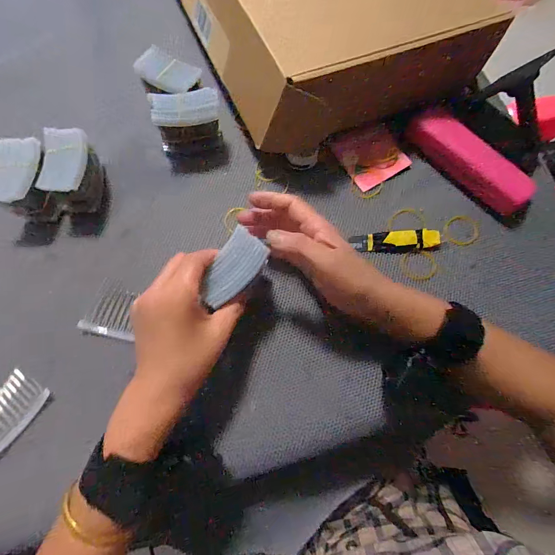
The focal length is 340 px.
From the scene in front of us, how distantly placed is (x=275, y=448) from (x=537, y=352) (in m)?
0.26

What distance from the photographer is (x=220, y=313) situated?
27.1 centimetres

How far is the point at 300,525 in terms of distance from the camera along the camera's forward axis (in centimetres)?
37.4

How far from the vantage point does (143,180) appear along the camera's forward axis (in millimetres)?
377

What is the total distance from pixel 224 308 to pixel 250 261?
0.04 meters

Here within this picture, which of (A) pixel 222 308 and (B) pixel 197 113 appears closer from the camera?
(A) pixel 222 308

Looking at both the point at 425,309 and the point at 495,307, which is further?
the point at 495,307

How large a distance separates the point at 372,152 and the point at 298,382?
0.880ft

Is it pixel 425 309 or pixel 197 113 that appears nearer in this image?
pixel 425 309

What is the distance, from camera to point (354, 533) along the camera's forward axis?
0.39 m

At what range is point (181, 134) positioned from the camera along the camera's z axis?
37.6 cm

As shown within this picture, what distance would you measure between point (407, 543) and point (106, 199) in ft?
1.43

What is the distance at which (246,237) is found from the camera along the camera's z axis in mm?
282

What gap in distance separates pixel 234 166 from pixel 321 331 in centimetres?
21.0

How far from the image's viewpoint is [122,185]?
1.218 ft

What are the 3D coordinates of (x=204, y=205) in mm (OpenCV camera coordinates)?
(-84, -83, 387)

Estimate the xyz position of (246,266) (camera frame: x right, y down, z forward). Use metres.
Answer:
(-0.025, -0.009, 0.279)

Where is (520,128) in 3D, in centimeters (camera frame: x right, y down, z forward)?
(25.9, -15.9, 35.8)

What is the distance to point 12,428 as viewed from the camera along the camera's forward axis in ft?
0.97

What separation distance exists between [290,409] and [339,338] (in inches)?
3.48

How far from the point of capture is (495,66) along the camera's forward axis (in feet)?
1.22
